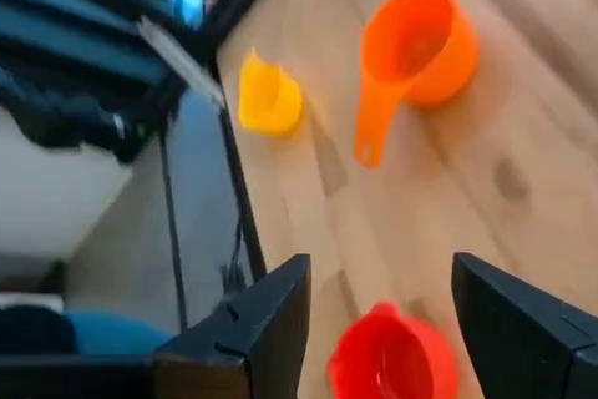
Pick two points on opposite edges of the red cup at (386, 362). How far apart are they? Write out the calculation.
True span ~ 8.6 cm
Edge pixels: (329, 362), (456, 362)
Span in the image = 456 - 329 = 127 px
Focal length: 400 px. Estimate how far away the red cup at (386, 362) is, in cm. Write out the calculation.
Distance = focal length * true span / span in the image = 400 * 8.6 / 127 = 27.1 cm
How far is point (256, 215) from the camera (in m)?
0.46
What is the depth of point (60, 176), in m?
2.75
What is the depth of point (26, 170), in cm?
261.9
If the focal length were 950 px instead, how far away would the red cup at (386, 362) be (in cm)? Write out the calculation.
Distance = focal length * true span / span in the image = 950 * 8.6 / 127 = 64.3 cm
